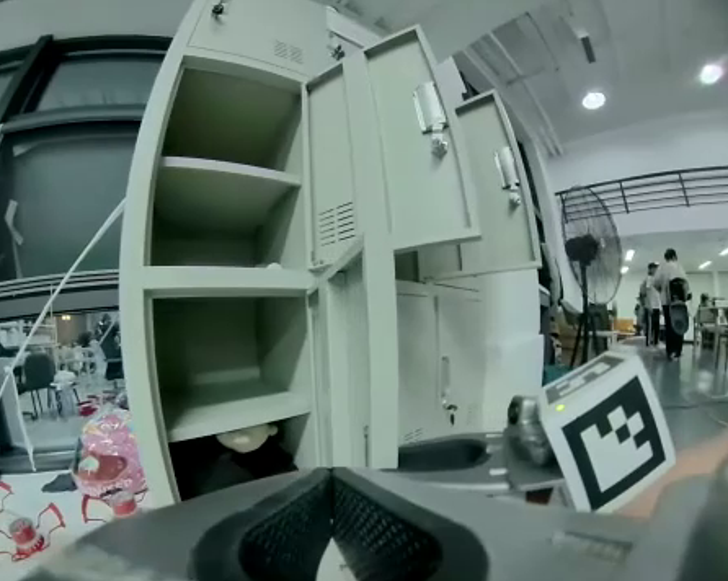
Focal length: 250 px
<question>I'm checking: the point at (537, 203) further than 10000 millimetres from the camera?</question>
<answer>nope</answer>
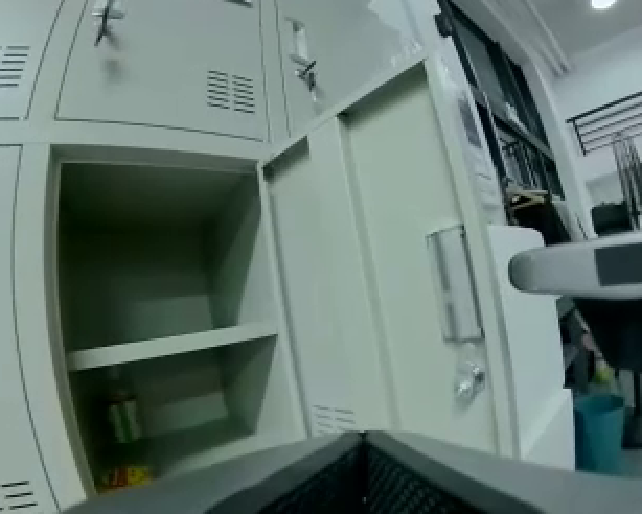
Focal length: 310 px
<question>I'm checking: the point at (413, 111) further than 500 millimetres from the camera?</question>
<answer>nope</answer>
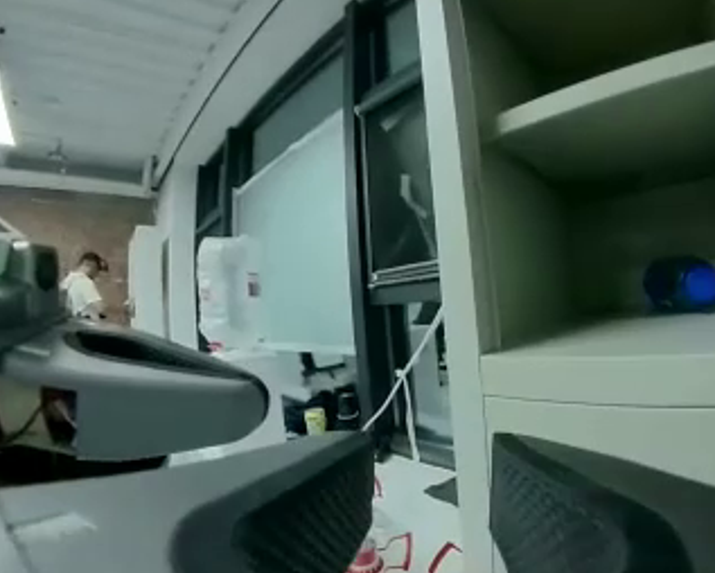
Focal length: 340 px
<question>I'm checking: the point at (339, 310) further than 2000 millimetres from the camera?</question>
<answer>nope</answer>
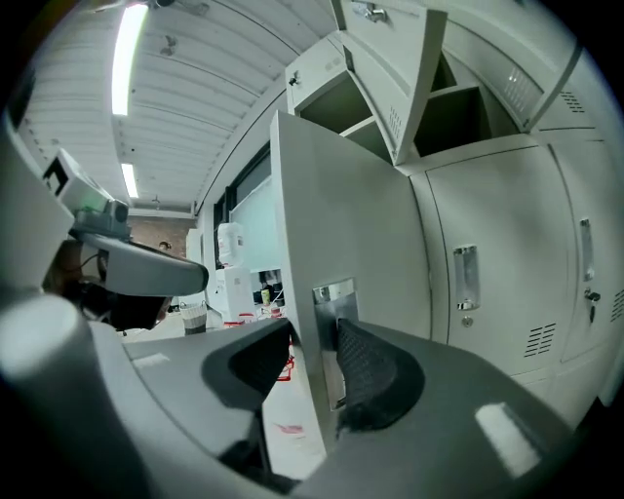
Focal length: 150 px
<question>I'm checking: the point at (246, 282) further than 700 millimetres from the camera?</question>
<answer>yep</answer>
